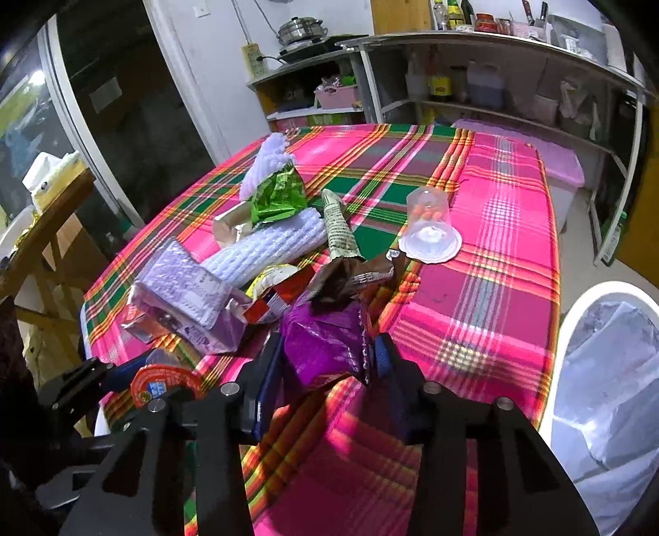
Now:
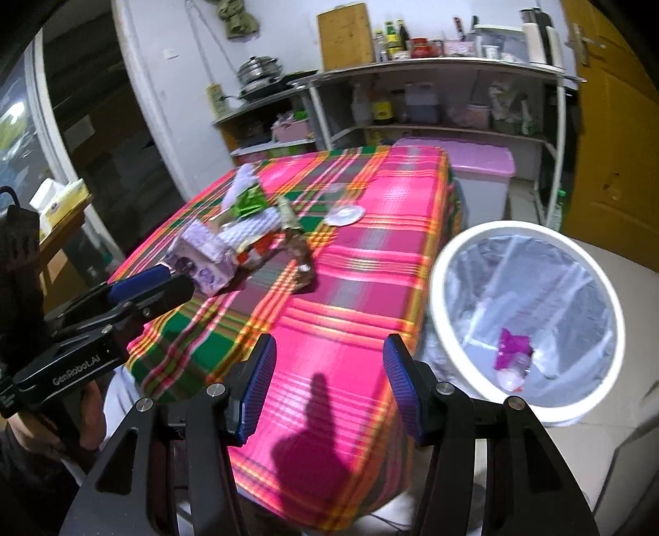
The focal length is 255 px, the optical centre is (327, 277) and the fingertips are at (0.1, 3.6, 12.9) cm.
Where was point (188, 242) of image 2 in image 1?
[154, 292]
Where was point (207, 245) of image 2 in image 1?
[191, 296]
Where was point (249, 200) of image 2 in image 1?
[276, 193]
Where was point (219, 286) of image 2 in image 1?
[219, 351]
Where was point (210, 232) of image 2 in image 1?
[197, 265]
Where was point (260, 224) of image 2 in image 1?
[291, 237]
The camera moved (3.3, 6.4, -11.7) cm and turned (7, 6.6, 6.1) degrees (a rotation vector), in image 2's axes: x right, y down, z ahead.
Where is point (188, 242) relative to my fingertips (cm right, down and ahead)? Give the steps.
Match in image 1: (154, 292)
Lens distortion: too large to triangulate
Depth by eye ≈ 21.3 cm
Right of the camera ≈ -13.2 cm
Down from the camera ≈ -3.3 cm
Offset = (right, down, depth) - fingertips = (-13.2, -3.3, 21.3) - (0.1, 3.6, 12.9) = (-13.3, -6.9, 8.4) cm
Between the fingers? no
